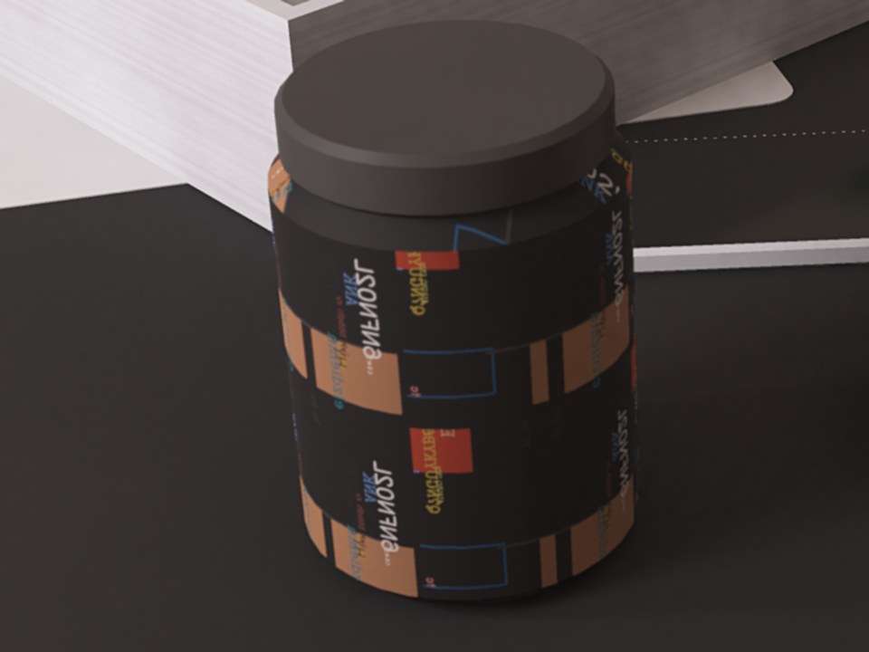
Need depth of the jar at [458, 307] from the camera. A rough figure will do. Reply in plain English. The jar at [458, 307] sits about 19 inches away.
How far does point [658, 65] lie from the point of view of this shot? A rough figure will do. Reply in plain English. Point [658, 65] sits about 29 inches away.
What distance separates point [563, 199] from the camera? A rough figure will do. Reply in plain English. The depth is 19 inches.
What depth does the camera see point [663, 28] at? A rough figure will do. Reply in plain English. About 29 inches.
depth from camera for point [820, 148]
A rough figure will do. Reply in plain English. Point [820, 148] sits about 28 inches away.
